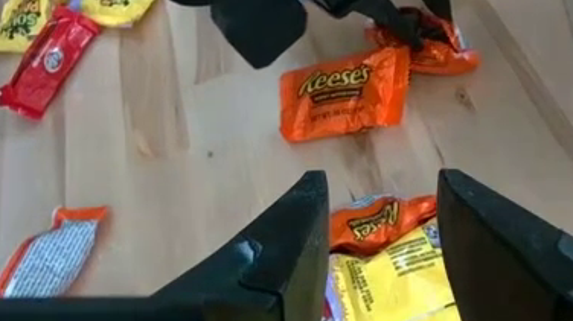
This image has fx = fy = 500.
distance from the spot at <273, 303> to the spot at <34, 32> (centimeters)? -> 41.3
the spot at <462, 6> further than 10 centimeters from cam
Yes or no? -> yes
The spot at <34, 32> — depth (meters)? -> 0.404
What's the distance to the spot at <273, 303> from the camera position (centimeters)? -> 5.8
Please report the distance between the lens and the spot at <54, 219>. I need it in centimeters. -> 32.5
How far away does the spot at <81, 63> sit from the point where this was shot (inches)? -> 15.5
